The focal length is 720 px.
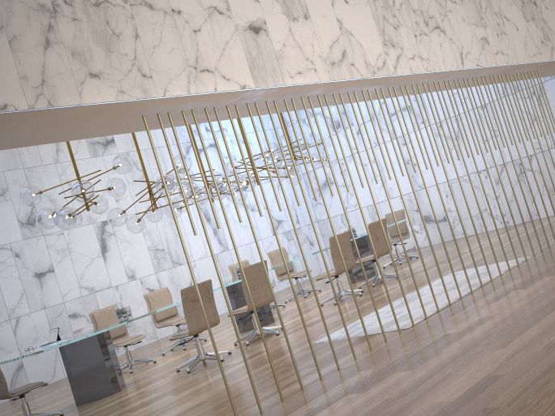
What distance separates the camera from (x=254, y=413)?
5699 mm

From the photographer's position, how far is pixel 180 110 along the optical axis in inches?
236

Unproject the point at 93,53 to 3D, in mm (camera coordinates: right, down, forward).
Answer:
(-1256, -1057, 4991)

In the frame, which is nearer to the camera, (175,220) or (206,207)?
(175,220)

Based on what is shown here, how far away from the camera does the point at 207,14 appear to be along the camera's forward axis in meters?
5.81

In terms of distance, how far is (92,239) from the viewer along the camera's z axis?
13686 millimetres

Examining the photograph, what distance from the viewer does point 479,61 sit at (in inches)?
346

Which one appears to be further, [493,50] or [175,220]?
[493,50]

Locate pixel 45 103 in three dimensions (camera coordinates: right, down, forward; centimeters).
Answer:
(-147, -67, 466)

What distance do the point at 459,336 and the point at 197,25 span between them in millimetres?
3349

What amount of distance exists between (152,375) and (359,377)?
4.60 meters

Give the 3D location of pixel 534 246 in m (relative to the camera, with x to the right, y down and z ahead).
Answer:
(3.67, 0.56, 10.11)

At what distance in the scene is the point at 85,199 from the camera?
29.9 ft

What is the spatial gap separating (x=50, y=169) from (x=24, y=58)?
30.1 feet

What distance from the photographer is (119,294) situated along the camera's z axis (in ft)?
45.3

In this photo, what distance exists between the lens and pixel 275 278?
1656 cm

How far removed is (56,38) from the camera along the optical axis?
483 cm

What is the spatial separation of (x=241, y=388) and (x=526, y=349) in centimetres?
290

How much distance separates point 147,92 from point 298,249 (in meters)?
12.3

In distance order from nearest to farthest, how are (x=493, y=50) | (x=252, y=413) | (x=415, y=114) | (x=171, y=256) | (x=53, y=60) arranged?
(x=53, y=60) < (x=252, y=413) < (x=415, y=114) < (x=493, y=50) < (x=171, y=256)

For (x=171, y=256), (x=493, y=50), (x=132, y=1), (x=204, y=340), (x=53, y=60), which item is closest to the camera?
(x=53, y=60)

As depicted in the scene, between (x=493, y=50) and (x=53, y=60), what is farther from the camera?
(x=493, y=50)

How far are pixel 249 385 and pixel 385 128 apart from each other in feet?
33.3
